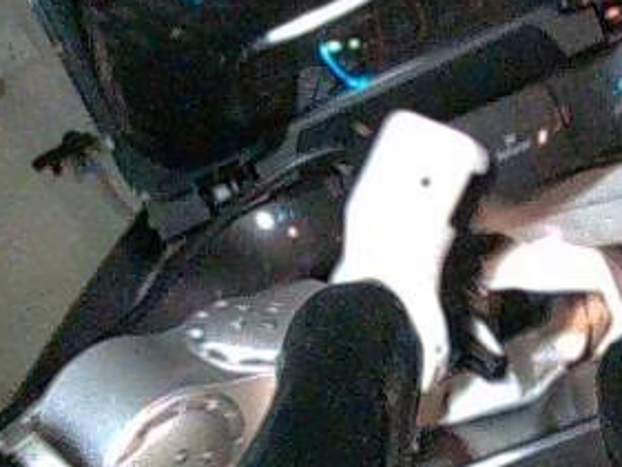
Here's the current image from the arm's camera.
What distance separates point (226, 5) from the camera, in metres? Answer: Point (226, 5) sits about 0.667m away.
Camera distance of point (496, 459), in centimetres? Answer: It's 32.5cm away.
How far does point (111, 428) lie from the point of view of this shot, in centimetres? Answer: Maybe 26.0cm.
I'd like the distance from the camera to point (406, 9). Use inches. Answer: Depth: 26.0in.
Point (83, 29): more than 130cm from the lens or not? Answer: No.
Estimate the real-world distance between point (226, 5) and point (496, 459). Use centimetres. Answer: Around 44.1cm.
